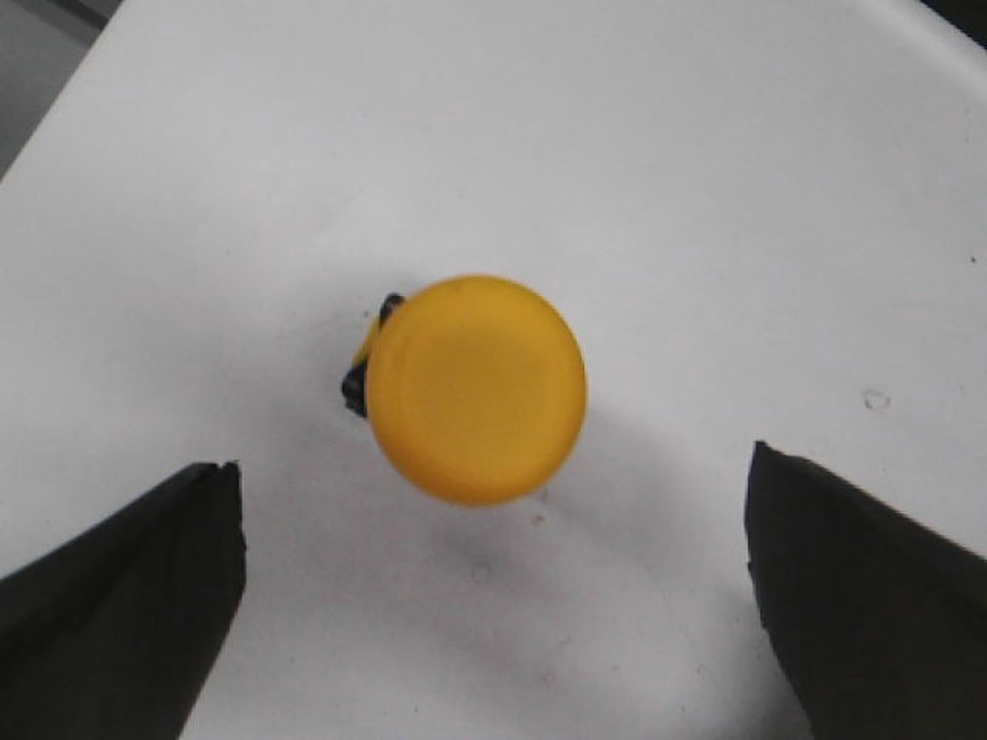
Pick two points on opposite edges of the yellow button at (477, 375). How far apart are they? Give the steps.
Real size ≈ 3.9 cm
Endpoints: (419, 487), (525, 286)
Size in the image = sqrt((525 - 419)^2 + (487 - 286)^2) = 227 px
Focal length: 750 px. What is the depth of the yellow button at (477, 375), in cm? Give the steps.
Depth = focal length * real size / size in the image = 750 * 3.9 / 227 = 12.9 cm
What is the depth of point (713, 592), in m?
0.214
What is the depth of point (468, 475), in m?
0.126
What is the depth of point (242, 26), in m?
0.198
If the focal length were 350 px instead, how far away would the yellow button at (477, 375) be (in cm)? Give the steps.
Depth = focal length * real size / size in the image = 350 * 3.9 / 227 = 6.0 cm
